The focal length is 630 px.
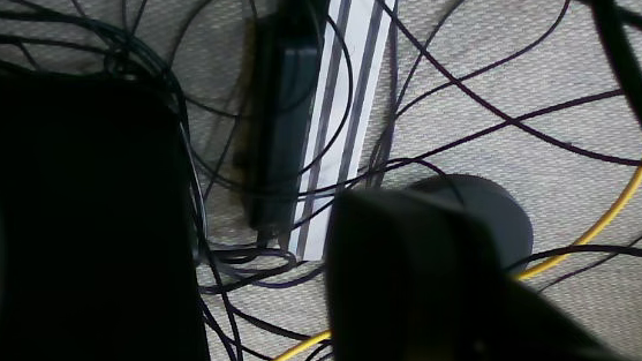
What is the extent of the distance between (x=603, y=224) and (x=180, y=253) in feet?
2.210

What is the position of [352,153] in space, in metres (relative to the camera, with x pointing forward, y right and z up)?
(0.689, 0.029, 0.026)

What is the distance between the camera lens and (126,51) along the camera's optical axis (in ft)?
2.003

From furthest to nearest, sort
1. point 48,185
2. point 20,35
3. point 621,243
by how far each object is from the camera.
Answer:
point 621,243, point 20,35, point 48,185

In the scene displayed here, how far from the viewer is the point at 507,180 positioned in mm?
826

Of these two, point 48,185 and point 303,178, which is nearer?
point 48,185

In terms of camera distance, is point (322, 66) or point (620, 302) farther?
point (620, 302)

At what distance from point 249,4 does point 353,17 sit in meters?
0.097

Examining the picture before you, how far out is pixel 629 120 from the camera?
822 millimetres

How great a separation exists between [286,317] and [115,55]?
378 millimetres

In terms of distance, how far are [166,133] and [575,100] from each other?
19.21 inches

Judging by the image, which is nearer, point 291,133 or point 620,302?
point 291,133

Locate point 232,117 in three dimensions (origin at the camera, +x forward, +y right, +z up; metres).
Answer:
(0.665, -0.094, 0.065)

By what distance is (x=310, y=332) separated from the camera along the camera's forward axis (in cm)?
80.5

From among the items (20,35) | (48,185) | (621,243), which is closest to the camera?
(48,185)

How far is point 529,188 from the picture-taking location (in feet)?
2.750

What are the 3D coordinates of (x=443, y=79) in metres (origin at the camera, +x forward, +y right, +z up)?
(0.732, 0.123, 0.104)

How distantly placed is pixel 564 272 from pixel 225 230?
480 mm

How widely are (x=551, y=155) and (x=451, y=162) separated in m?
0.120

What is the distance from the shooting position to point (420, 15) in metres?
0.698

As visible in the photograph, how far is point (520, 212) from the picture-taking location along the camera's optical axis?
33.40 inches

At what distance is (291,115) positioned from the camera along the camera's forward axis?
63.7cm

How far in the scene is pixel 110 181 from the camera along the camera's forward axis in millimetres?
416
